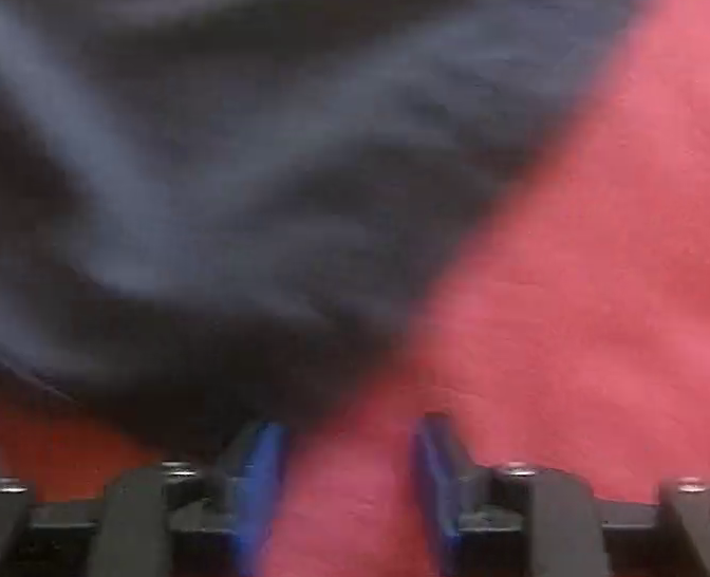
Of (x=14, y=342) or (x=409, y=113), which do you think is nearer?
(x=14, y=342)

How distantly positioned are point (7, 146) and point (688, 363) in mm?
177

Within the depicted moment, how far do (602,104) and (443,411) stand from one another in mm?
97

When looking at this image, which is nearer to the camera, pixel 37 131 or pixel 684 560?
pixel 684 560

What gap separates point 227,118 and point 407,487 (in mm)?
101

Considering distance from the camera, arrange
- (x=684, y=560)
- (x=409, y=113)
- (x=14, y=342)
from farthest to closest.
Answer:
(x=409, y=113)
(x=14, y=342)
(x=684, y=560)

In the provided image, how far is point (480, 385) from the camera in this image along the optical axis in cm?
17.1

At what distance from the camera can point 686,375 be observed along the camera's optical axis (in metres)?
0.173

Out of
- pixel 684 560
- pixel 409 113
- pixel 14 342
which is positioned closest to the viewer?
pixel 684 560

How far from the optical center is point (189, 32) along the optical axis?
0.210m

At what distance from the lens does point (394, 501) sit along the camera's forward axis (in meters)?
0.162

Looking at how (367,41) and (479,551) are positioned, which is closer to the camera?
(479,551)

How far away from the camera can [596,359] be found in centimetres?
17.5

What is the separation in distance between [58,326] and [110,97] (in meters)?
0.066

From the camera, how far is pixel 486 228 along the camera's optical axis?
0.607 ft

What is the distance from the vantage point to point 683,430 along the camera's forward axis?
167mm

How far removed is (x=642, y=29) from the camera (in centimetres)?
21.6

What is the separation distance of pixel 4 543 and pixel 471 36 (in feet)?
0.585

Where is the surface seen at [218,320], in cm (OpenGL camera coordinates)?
(-3.0, -0.7, -17.3)

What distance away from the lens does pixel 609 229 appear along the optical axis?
0.188 meters

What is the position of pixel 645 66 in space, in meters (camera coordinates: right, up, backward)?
(0.084, 0.064, -0.211)

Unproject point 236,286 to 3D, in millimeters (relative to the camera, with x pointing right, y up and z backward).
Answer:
(-27, 0, -177)

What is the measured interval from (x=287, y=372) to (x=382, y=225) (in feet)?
0.133
